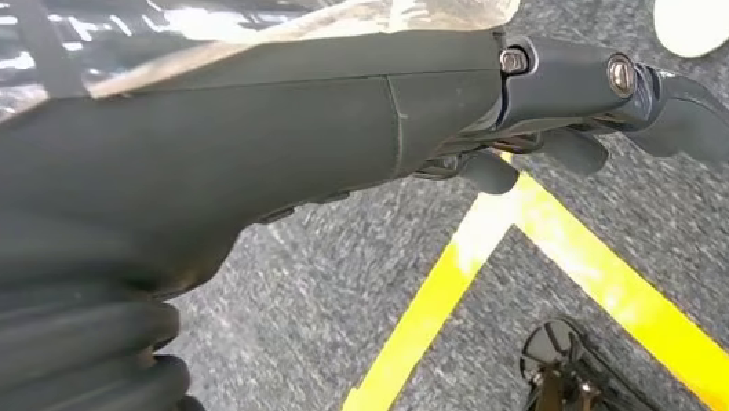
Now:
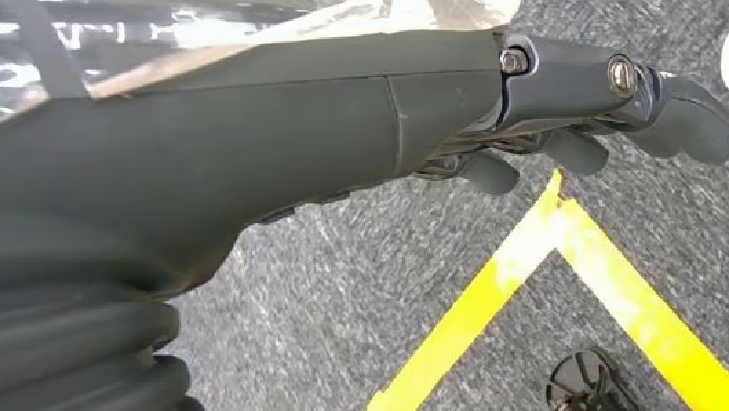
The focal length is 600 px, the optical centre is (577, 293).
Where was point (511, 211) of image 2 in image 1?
[465, 192]
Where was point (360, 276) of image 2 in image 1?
[320, 275]
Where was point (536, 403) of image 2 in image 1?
[511, 378]
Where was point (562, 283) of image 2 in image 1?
[524, 257]
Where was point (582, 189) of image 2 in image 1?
[532, 162]
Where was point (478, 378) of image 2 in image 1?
[451, 362]
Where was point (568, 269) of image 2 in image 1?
[528, 243]
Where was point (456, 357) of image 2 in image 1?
[427, 344]
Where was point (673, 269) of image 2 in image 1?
[630, 230]
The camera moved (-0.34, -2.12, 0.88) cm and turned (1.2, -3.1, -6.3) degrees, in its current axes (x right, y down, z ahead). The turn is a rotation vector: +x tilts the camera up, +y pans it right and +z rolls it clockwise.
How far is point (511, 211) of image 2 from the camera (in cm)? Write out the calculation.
In image 1: (465, 192)
Lens distortion: small
Without the rotation = (465, 192) rotated by (-1.2, 3.1, 6.3) degrees = (509, 196)
Disparity in y = 196 − 211 = -15 px
Pixels from centre = 196 − 293 = -97 px
Depth = (focal length × move down − pixels from centre × move ahead) / disparity = (600 × (-2.12) − (-97) × 0.88) / (-15) = (-1272 − (-85.36)) / (-15) = -1186.64 / (-15) = 79.1 cm
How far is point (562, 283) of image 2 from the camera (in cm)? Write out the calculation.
In image 1: (524, 257)
Lens distortion: small
Without the rotation = (524, 257) rotated by (-1.2, 3.1, 6.3) degrees = (560, 266)
Disparity in y = 266 − 283 = -17 px
Pixels from centre = 266 − 293 = -27 px
Depth = (focal length × move down − pixels from centre × move ahead) / disparity = (600 × (-2.12) − (-27) × 0.88) / (-17) = (-1272 − (-23.76)) / (-17) = -1248.24 / (-17) = 73.4 cm
